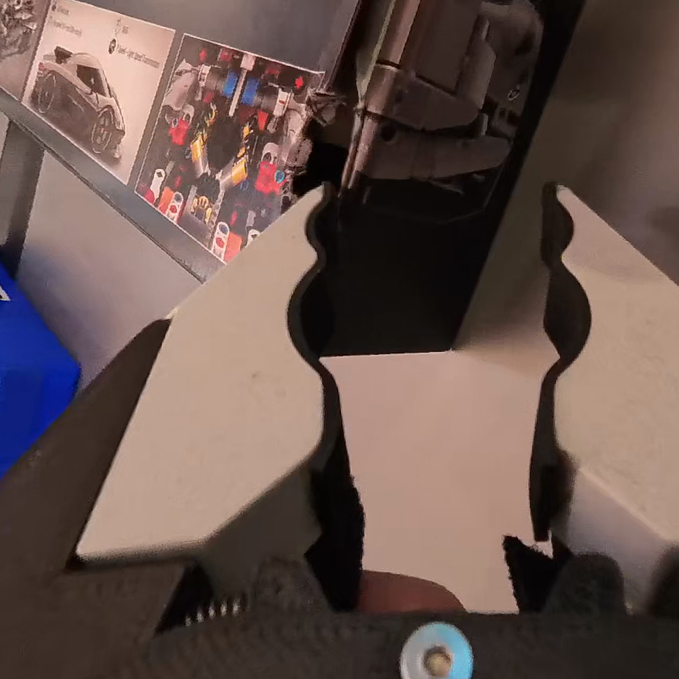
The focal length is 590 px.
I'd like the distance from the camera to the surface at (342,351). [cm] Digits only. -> 16.8
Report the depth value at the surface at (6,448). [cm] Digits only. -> 41.4
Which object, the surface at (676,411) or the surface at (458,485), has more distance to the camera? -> surface at (458,485)
